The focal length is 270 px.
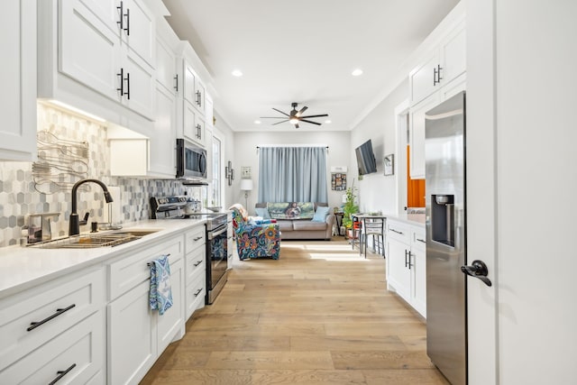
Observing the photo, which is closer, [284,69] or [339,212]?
[284,69]

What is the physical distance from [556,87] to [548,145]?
16 cm

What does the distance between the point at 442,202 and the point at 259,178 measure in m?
6.13

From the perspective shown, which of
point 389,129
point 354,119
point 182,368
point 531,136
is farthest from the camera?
point 354,119

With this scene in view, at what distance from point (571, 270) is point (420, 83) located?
98.1 inches

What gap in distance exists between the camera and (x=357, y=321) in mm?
2469

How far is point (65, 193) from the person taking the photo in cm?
172

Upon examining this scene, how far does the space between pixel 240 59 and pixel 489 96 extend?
3237mm

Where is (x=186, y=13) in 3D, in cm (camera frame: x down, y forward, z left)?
(-173, 264, 98)

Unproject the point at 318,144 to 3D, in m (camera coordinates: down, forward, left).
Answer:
(-1.32, 7.58, -0.83)

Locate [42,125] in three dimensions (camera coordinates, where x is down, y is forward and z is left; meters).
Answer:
(-0.38, 1.58, 1.42)

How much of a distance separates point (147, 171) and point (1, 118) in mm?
1191

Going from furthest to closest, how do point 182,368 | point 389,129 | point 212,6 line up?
point 389,129 > point 212,6 > point 182,368

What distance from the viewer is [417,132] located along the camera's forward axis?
2.81 m

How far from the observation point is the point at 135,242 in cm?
146

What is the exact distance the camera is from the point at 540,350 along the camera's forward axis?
803 mm

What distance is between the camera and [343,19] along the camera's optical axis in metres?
2.75

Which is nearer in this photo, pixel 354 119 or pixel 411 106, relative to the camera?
pixel 411 106

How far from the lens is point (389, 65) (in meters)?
3.79

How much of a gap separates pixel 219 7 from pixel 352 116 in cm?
439

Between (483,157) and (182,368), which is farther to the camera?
(182,368)

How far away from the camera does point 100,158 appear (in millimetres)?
2084

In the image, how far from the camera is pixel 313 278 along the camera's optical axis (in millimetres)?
3693
